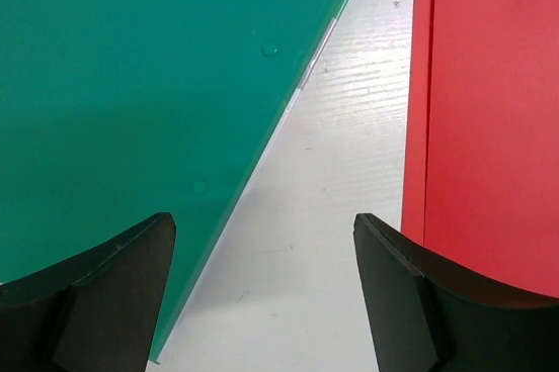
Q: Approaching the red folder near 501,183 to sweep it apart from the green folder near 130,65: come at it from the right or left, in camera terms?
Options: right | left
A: left
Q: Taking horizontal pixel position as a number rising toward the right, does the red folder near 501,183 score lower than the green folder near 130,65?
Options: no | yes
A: no
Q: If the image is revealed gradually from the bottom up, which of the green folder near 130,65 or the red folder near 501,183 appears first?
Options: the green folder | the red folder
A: the red folder
